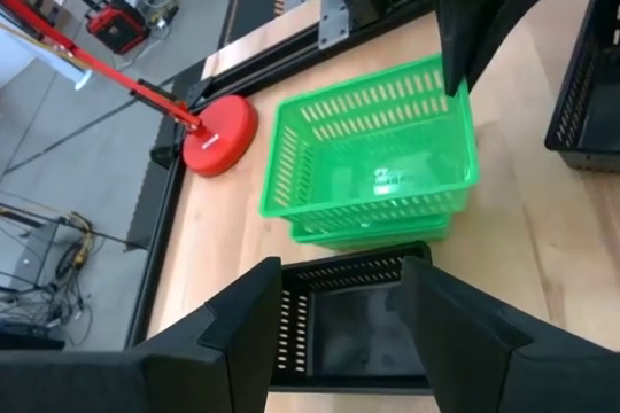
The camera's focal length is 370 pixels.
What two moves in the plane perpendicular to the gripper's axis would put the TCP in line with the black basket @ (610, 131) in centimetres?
right 24.9, then up 1.1
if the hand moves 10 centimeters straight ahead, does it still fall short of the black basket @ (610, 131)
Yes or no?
yes
